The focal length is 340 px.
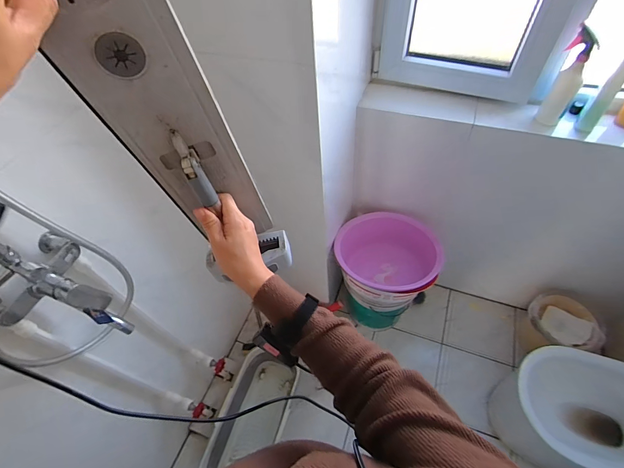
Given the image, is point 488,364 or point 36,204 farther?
point 488,364

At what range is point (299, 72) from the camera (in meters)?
0.68

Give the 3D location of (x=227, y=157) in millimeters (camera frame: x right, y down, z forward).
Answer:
(-112, -102, 445)

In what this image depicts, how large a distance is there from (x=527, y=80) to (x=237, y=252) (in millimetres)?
972

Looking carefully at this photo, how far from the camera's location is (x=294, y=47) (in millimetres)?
652

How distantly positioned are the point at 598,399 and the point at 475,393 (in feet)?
1.42

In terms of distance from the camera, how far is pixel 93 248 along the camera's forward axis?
0.66m

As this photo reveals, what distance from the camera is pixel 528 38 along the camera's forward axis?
88.1 centimetres

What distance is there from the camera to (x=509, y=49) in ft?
3.05

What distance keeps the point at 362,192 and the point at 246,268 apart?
1045 mm

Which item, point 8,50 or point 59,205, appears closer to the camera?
point 8,50

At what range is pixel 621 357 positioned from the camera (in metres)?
1.33

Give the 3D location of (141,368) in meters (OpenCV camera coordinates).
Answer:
(-0.479, 0.380, 0.945)

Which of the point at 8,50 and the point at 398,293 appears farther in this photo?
the point at 398,293

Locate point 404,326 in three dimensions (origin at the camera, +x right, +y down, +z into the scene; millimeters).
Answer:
(439, 439, 1594)

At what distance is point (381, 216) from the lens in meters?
1.31

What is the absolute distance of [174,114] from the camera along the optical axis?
0.37 metres

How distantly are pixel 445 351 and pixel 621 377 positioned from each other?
1.991 feet

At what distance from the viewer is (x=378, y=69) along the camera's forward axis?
1.11 m

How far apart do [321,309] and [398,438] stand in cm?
17.6

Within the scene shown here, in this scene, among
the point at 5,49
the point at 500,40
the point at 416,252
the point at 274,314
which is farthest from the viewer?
the point at 416,252

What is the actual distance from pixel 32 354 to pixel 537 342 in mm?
1623

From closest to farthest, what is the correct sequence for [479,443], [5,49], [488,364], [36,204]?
1. [5,49]
2. [479,443]
3. [36,204]
4. [488,364]
